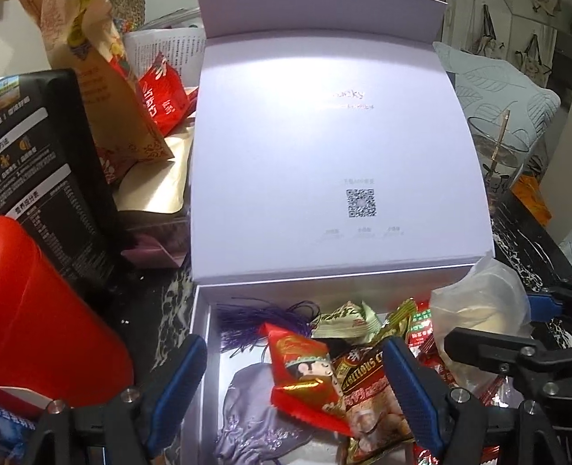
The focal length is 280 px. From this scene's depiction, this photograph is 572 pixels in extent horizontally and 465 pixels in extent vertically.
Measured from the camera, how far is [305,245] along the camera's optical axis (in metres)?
0.17

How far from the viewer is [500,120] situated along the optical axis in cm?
43.6

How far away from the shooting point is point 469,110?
1.690 ft

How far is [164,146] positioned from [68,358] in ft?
0.61

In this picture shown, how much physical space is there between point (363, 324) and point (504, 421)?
9.3 cm

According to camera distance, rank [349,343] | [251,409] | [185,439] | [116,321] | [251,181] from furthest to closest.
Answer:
[116,321], [251,181], [349,343], [251,409], [185,439]

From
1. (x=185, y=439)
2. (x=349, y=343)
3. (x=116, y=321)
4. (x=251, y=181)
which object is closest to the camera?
(x=185, y=439)

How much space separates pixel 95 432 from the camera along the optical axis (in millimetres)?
49

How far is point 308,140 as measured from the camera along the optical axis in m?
0.18

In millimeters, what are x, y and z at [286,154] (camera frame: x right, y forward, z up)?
(0, 181, 52)

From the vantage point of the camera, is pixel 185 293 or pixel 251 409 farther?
pixel 185 293

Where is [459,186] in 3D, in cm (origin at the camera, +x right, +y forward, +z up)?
(12.8, 17.7, 3.8)

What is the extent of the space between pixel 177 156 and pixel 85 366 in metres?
0.20

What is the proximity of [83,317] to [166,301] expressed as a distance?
0.10m

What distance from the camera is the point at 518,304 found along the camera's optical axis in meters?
0.10

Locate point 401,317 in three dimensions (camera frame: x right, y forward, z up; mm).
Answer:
(71, 153, -51)

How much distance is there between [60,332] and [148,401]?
0.09m

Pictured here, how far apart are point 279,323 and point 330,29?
0.843 feet

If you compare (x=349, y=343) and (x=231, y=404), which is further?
(x=349, y=343)

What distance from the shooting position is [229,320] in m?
0.19

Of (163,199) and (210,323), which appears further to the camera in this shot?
(163,199)

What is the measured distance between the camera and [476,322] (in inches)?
4.32

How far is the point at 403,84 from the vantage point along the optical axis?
192 millimetres
